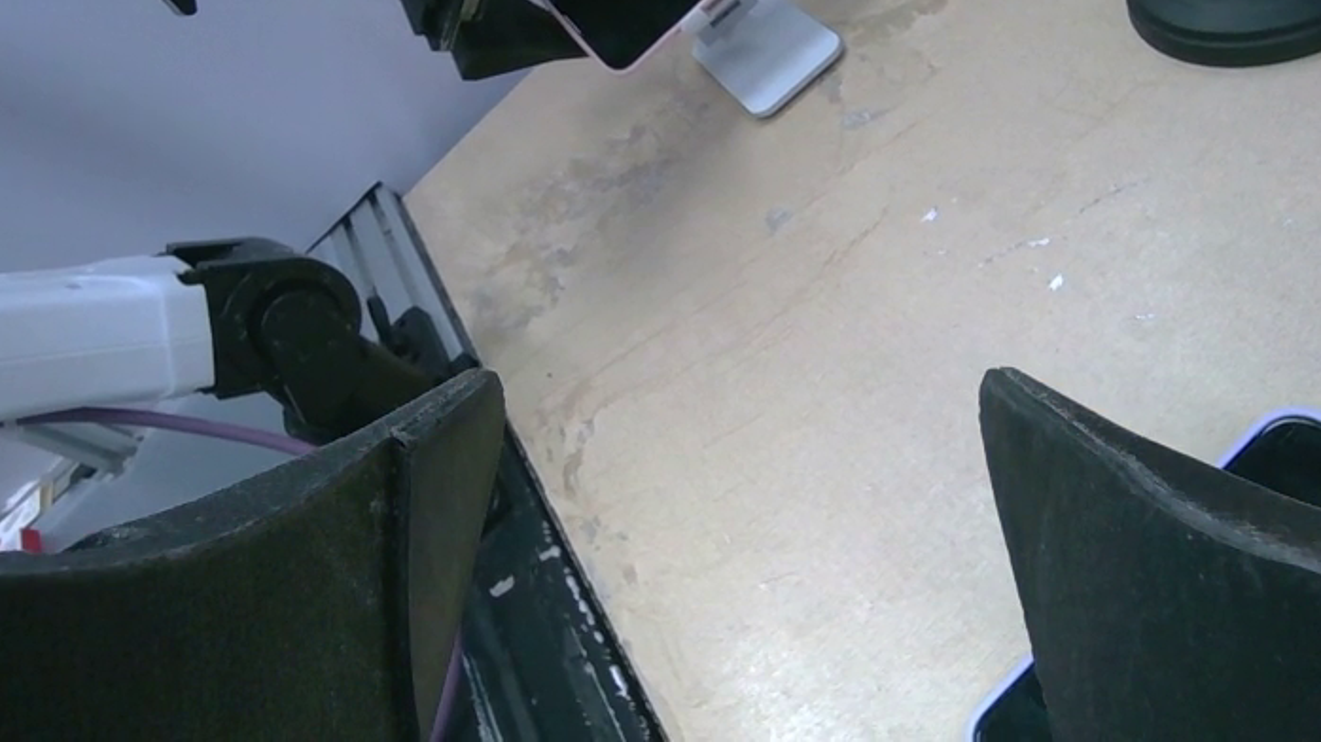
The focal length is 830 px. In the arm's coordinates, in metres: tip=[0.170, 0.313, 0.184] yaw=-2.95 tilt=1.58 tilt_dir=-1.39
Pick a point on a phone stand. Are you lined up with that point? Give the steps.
Phone stand: pixel (765, 50)
Spot straight below the gripper: (1014, 637)
Gap right in the picture ~ -0.073 m
Gap up in the picture ~ 0.348 m
Picture right, in the arm's axes = (cos(yaw), sin(yaw)) = (cos(-2.95), sin(-2.95)) = (-0.982, -0.190)
Picture up, in the arm's axes = (-sin(yaw), cos(yaw)) = (0.190, -0.982)
Move = gap right * picture right + gap up * picture up = -0.073 * (-0.982, -0.190) + 0.348 * (0.190, -0.982) = (0.138, -0.328) m
Target = tip + move = (0.170, 0.313) + (0.138, -0.328) = (0.308, -0.015) m
Distance to move = sqrt(0.138**2 + (-0.328)**2) = 0.356 m
Lined up (within 0.02 m)? 0.356 >= 0.02, so no
